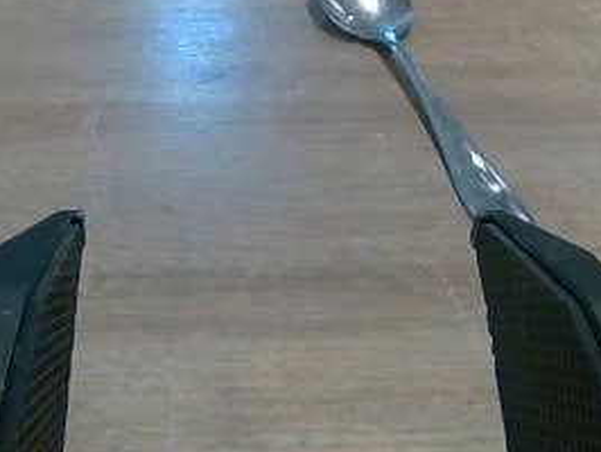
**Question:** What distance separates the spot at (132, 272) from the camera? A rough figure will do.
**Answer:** 10 inches

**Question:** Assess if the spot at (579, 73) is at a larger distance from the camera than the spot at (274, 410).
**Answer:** Yes

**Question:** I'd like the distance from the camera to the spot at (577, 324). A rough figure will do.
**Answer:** 3 inches

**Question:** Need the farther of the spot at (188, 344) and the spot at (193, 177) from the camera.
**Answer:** The spot at (193, 177)

